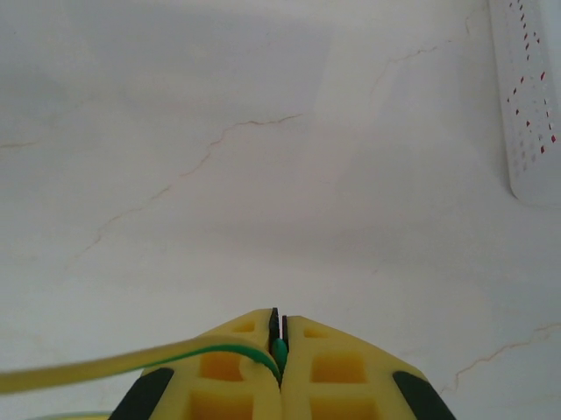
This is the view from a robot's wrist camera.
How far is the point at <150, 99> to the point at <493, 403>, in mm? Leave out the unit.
362
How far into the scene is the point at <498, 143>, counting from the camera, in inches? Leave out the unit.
12.3
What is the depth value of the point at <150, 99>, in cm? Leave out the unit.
30.7
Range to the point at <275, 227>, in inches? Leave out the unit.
10.8
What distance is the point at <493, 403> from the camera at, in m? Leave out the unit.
0.240
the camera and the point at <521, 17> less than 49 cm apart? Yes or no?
Yes.
